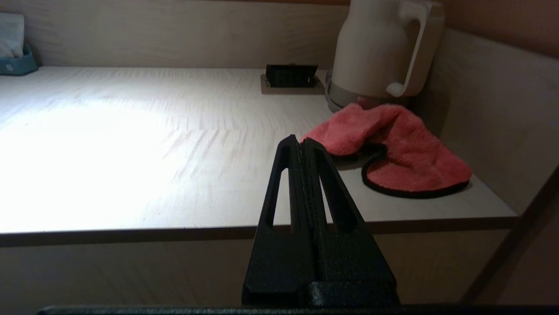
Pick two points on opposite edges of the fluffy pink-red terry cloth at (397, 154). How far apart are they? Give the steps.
Physical size ≈ 18.1 cm
Endpoints: (339, 111), (450, 193)
Apparent size = sqrt((450 - 339)^2 + (193 - 111)^2) = 138 px
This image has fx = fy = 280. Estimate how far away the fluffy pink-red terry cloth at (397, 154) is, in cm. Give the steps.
Depth = focal length * physical size / apparent size = 280 * 18.1 / 138 = 36.7 cm
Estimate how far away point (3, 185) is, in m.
0.318
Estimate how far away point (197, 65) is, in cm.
69.9
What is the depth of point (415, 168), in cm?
35.1
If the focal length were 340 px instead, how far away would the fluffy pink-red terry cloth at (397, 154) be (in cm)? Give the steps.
Depth = focal length * physical size / apparent size = 340 * 18.1 / 138 = 44.6 cm
